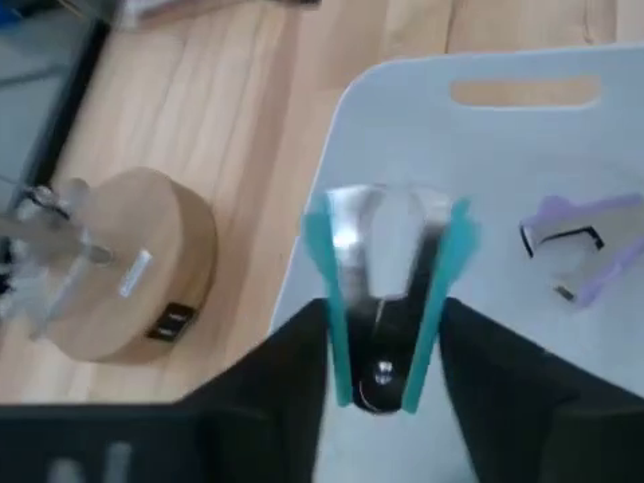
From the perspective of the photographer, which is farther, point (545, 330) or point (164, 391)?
point (164, 391)

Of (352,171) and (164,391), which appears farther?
(164,391)

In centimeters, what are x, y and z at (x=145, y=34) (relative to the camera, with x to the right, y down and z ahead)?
(-18.4, -21.7, 46.6)

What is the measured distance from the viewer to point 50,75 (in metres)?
0.512

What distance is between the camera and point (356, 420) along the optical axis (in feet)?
0.726

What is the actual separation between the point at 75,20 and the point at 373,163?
490mm

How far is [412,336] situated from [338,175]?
0.116m

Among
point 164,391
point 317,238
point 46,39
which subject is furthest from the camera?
point 46,39

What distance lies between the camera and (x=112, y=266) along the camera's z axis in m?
0.312

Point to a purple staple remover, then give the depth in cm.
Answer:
[592,242], 18.7 cm

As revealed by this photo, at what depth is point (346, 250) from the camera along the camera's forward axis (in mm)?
94

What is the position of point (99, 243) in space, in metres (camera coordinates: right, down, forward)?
(-0.162, 0.002, 0.325)

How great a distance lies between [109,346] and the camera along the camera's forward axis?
28.8 cm

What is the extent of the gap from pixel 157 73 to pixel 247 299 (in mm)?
270

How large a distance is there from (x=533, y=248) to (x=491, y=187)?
41 mm

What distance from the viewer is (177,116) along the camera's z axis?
0.391m

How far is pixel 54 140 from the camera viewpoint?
0.467 meters

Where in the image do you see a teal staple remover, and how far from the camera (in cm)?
[430, 322], 9.3 cm

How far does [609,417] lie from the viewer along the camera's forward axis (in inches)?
1.81
